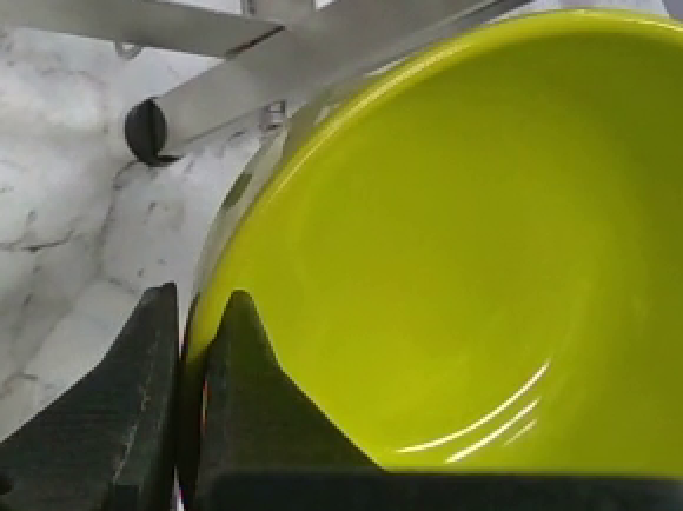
Of point <142, 253> and point <107, 24>, the more distant from the viewpoint is point <142, 253>.
Of point <319, 50> and point <250, 220>, the more distant from the viewpoint is point <319, 50>.
Of point <304, 22> and point <389, 370>, the more distant from the viewpoint is point <304, 22>.
